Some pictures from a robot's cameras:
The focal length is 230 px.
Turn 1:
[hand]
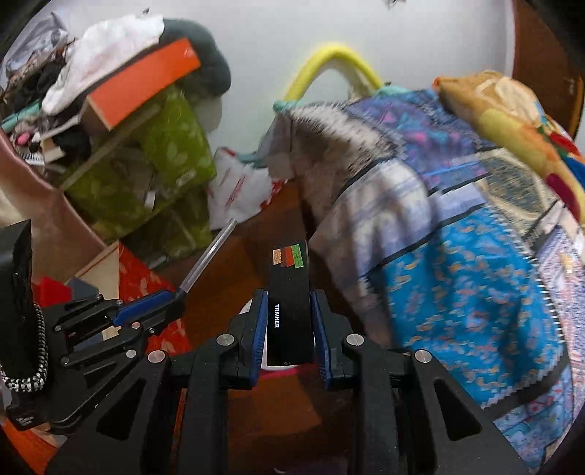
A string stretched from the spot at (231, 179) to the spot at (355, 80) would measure 84.5 centimetres.
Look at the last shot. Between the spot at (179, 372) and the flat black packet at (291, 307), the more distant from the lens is the flat black packet at (291, 307).
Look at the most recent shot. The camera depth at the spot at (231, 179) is 80.8 centimetres.
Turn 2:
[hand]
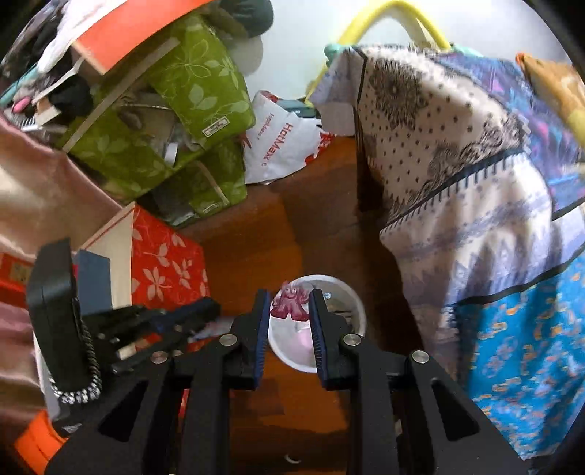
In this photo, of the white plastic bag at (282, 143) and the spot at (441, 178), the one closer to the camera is the spot at (441, 178).
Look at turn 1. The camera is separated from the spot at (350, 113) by 34.9 centimetres.
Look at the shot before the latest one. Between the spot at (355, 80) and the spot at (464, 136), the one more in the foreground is the spot at (464, 136).
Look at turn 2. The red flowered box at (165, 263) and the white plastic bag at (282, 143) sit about 50.1 centimetres from each other.
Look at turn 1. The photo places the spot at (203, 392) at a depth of 5.0 centimetres.
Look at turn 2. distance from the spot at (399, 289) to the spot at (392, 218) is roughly 37.1 centimetres
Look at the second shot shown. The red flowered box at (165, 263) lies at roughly 51.7 centimetres from the camera.
